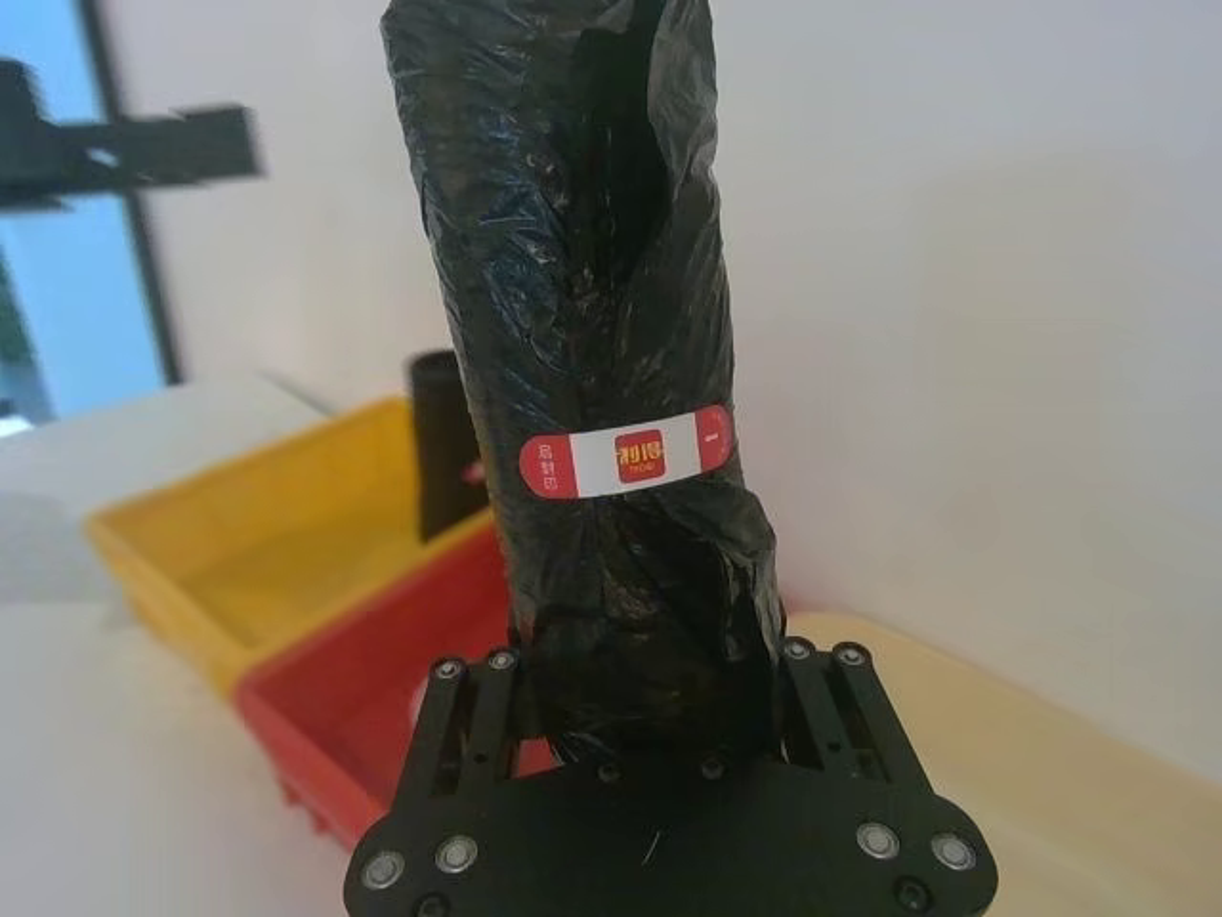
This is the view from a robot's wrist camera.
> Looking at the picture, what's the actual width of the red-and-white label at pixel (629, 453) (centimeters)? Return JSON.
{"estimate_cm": 1}
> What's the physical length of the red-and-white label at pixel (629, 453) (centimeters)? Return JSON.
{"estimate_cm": 3}
